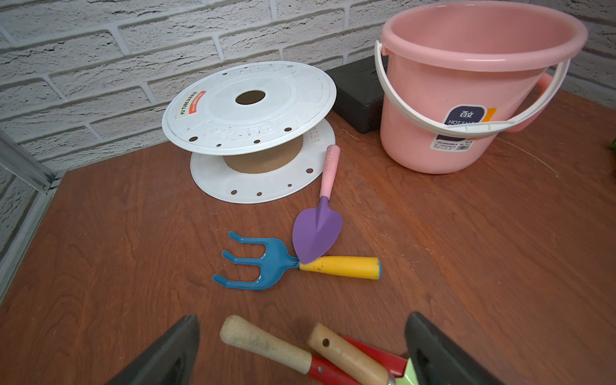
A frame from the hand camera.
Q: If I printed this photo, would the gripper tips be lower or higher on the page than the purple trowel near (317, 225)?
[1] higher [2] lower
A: [2] lower
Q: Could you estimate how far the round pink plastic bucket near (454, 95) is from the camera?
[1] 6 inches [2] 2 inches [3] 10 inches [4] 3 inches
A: [3] 10 inches
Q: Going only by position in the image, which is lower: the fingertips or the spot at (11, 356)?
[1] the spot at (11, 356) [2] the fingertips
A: [1] the spot at (11, 356)
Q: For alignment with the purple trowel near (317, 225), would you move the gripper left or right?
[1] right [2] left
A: [1] right
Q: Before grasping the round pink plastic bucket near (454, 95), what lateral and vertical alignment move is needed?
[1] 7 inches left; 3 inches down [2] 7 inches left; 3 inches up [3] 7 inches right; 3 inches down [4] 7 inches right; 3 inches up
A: [4] 7 inches right; 3 inches up
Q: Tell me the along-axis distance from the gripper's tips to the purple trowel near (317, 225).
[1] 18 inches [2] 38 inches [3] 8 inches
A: [3] 8 inches
